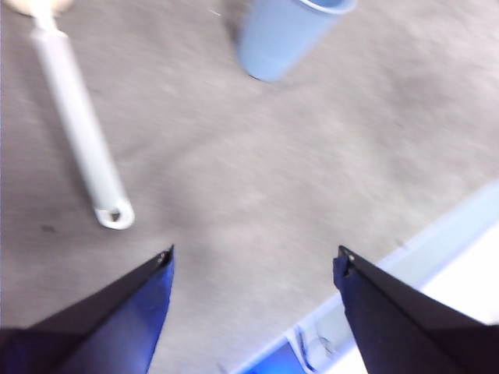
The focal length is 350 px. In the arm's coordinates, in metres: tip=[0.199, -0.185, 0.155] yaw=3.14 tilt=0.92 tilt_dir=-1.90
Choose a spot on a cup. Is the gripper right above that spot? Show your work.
Cup: at (284, 35)
Spot straight below the gripper: (177, 316)
Gap right in the picture ~ 0.059 m
Gap up in the picture ~ 0.234 m
Picture right, in the arm's axes = (cos(yaw), sin(yaw)) = (cos(3.14), sin(3.14)) = (-1.000, 0.002)
Picture up, in the arm's axes = (-sin(yaw), cos(yaw)) = (-0.002, -1.000)
Move = gap right * picture right + gap up * picture up = 0.059 * (-1.000, 0.002) + 0.234 * (-0.002, -1.000) = (-0.059, -0.234) m
Goal = tip + move = (0.199, -0.185) + (-0.059, -0.234) = (0.140, -0.419) m
Distance to move = sqrt((-0.059)**2 + (-0.234)**2) = 0.241 m
Lined up (within 0.02 m)? 0.241 >= 0.02, so no
